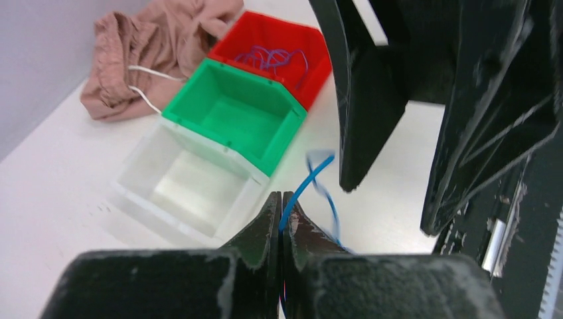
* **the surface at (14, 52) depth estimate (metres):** 0.487
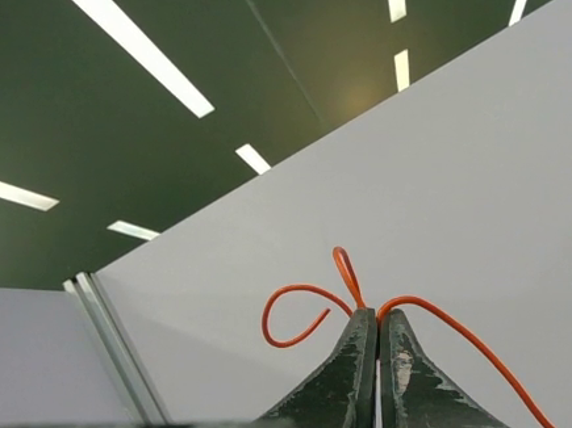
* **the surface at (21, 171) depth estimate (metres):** 2.681
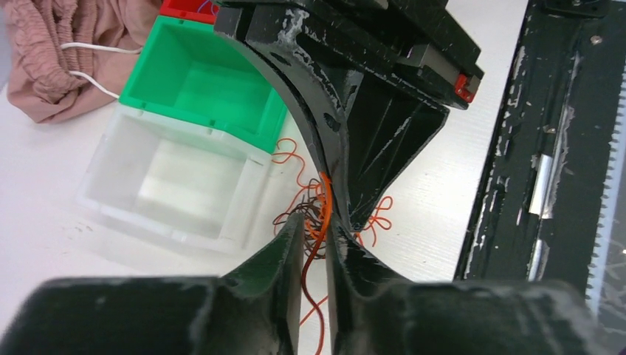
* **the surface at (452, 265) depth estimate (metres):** 0.347
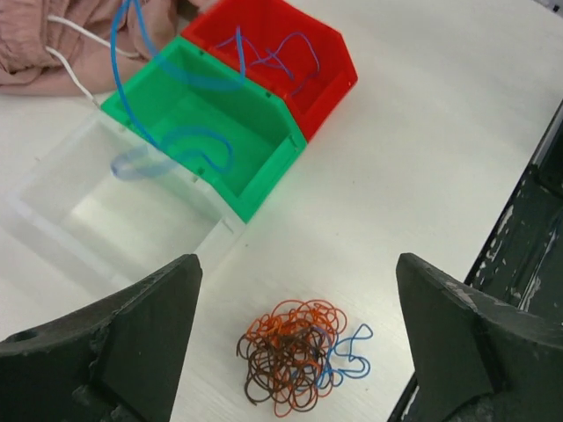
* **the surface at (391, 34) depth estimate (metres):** 0.550
